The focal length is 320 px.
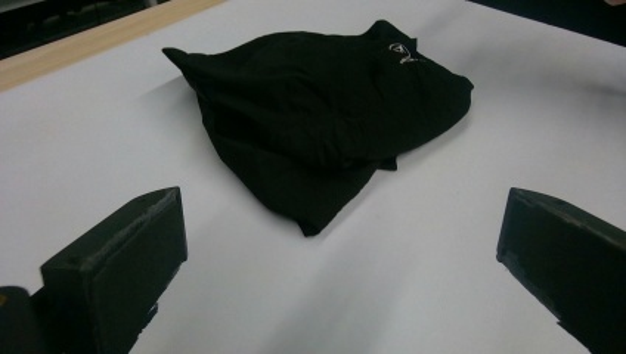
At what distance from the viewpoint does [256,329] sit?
7.03 inches

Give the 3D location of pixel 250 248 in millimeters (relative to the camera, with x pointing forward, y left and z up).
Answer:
(209, 41, -46)

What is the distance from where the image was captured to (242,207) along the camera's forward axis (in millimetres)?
228

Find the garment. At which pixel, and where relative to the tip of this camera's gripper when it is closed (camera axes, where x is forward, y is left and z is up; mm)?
[318, 123], offset (118, 6, 47)

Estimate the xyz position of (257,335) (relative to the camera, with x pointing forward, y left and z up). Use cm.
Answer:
(17.7, 3.1, -8.8)

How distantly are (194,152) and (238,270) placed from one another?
108 mm

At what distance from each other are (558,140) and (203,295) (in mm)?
335

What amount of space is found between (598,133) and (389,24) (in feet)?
0.769

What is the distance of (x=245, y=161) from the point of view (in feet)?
0.745

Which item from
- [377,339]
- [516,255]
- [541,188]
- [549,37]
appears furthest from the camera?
[549,37]

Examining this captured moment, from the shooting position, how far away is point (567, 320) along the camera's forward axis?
0.070 meters

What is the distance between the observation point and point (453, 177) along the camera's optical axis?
26.2 cm

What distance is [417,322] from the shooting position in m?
0.189

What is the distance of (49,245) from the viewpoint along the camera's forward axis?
19.8 centimetres

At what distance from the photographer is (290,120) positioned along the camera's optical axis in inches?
9.19

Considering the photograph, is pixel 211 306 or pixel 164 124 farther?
pixel 164 124

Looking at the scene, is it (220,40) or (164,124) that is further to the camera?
(220,40)

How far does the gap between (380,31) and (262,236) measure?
0.251 meters
